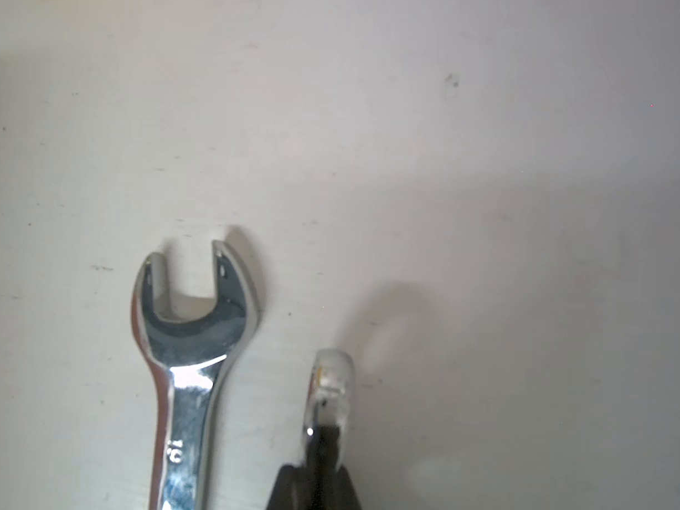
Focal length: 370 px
For the log: distance between the spot at pixel <273, 355> and the larger wrench at pixel <187, 402> in centimetres? Number only.
2.7

For the log: distance between the spot at pixel <127, 193> and the small thin wrench at pixel <330, 380> in centimetres? Number only.
8.2

For the log: distance between the spot at pixel <267, 389> and the spot at pixel <188, 496> in centimetres? Number only.
3.5

